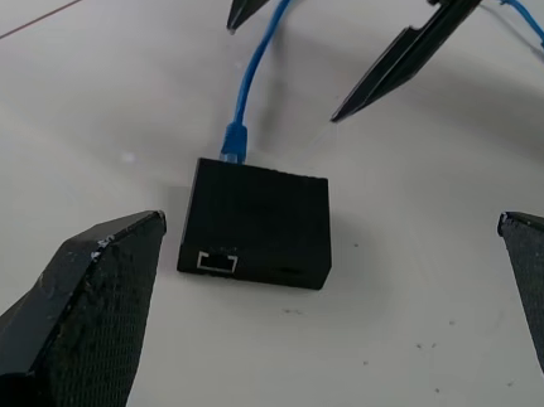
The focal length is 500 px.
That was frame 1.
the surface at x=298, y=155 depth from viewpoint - 22.7 cm.
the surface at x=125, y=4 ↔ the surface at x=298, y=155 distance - 14.3 cm.
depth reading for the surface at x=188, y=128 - 22.7 cm.
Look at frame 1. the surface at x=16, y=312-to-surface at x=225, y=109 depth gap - 17.4 cm.
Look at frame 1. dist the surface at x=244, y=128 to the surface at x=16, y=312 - 16.2 cm.
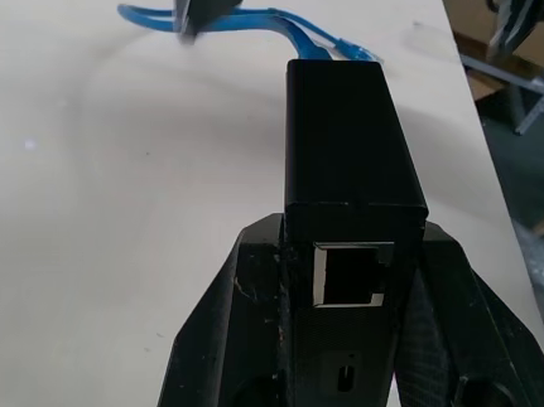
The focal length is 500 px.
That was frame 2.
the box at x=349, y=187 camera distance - 7.5 cm.
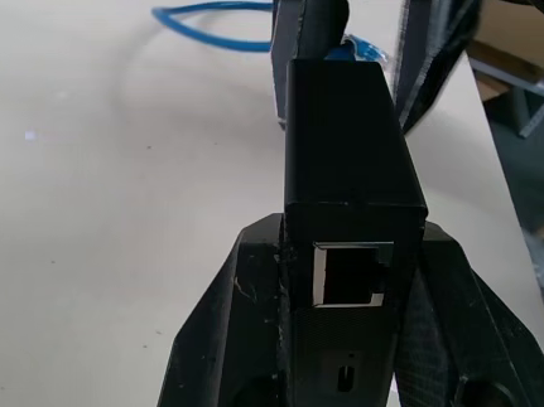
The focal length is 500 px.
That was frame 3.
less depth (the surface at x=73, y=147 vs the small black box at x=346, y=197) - The small black box at x=346, y=197.
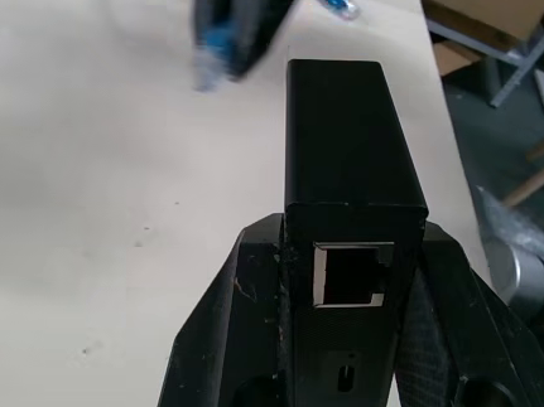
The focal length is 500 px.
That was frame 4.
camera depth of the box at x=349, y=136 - 8.5 cm.
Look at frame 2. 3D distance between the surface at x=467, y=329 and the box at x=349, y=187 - 2.6 cm.
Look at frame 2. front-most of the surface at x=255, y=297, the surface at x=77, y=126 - The surface at x=255, y=297.
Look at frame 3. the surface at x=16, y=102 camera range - 24.9 cm.
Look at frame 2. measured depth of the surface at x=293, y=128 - 8.8 cm.
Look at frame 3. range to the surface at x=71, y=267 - 20.1 cm.
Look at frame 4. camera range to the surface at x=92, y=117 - 23.8 cm.
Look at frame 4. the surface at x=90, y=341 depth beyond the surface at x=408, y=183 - 10.1 cm.
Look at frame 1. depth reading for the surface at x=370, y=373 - 16.8 cm.
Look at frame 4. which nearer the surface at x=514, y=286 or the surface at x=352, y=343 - The surface at x=352, y=343.
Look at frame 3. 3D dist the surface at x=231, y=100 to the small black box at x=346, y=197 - 22.9 cm.
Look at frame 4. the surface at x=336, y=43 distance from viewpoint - 33.5 cm.
